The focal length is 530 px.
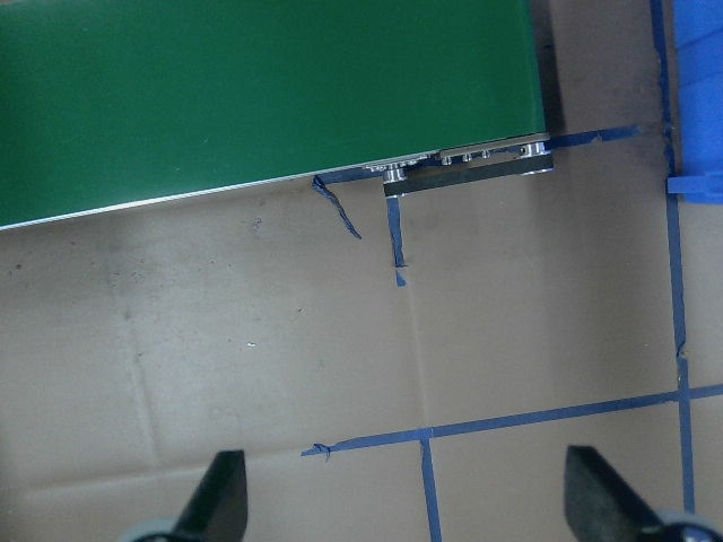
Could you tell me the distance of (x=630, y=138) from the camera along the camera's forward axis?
44.3cm

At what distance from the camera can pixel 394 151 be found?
14.69 inches

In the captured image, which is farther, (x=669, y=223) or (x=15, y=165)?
(x=669, y=223)

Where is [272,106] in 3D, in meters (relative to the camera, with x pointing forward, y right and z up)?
(0.369, -0.064, 0.116)

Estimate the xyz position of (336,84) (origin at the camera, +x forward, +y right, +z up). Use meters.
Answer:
(0.368, -0.019, 0.131)

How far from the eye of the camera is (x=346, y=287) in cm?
46.0

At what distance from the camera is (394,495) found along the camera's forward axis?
487 millimetres

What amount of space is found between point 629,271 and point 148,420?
44.9 cm

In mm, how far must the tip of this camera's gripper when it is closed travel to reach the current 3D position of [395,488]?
357

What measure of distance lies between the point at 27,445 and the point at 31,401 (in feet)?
0.141

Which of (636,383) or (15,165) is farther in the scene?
(636,383)

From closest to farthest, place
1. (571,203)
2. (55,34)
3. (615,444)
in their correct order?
(55,34) < (571,203) < (615,444)

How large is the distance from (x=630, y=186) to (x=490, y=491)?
301 mm

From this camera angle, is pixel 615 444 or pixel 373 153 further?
pixel 615 444

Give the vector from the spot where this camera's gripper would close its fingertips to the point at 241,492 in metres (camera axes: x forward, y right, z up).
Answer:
(-0.019, -0.045, -0.002)

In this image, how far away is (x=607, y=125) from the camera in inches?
17.37

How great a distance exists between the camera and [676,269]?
459 mm

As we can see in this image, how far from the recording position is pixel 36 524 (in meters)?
0.489

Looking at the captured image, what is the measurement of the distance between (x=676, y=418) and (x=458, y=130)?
33.8 cm

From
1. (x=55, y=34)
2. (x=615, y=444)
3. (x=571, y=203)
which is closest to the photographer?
(x=55, y=34)

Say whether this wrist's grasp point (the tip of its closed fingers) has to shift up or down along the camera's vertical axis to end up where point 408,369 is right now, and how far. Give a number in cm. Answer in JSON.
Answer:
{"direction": "down", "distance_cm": 3.1}

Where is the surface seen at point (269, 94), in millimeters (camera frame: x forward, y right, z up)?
(369, -66, 124)

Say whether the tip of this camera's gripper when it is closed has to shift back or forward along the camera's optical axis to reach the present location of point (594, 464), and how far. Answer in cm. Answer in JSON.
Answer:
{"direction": "back", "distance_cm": 2.9}

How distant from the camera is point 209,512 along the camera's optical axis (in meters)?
0.114

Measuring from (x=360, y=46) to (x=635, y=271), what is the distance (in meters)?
0.301

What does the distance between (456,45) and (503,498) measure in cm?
39.4

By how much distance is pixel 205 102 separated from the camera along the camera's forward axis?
36.9cm
